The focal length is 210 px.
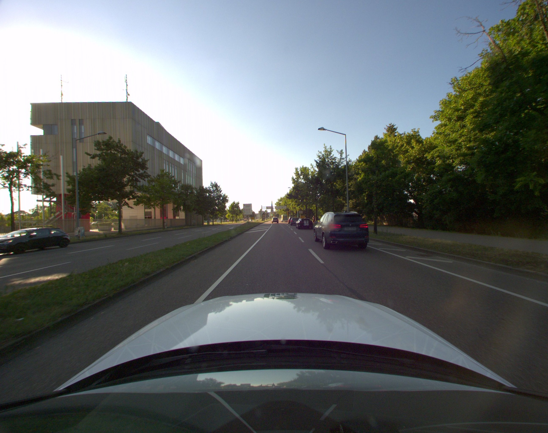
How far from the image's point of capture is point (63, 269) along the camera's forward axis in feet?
22.0

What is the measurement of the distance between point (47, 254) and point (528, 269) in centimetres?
1901

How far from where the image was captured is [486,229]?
607 inches

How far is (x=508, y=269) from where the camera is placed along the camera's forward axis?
17.5ft

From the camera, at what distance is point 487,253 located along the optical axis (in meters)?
7.14

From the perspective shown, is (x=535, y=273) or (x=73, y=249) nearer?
(x=535, y=273)

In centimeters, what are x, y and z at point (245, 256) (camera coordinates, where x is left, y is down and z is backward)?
(130, 159, -813)

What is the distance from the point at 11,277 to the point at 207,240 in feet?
22.4

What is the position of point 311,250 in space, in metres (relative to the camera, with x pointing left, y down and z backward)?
(-1.55, 1.56, -9.35)

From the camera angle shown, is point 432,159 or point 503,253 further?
point 432,159

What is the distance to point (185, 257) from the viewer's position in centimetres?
705

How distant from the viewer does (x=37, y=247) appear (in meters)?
12.9

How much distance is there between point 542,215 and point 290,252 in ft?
52.9

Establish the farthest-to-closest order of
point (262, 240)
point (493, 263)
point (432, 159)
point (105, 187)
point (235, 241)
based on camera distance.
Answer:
point (105, 187) → point (432, 159) → point (262, 240) → point (235, 241) → point (493, 263)

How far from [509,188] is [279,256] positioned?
524 inches

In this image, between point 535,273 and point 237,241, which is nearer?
point 535,273

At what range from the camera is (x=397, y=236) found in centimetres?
1286

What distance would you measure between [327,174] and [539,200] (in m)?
16.0

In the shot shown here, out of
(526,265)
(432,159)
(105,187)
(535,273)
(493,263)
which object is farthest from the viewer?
(105,187)

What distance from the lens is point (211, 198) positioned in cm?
5560

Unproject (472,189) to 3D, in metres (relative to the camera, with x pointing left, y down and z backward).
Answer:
(-12.56, -1.61, -13.25)

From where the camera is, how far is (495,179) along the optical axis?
24.6 ft

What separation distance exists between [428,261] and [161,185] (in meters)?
35.3
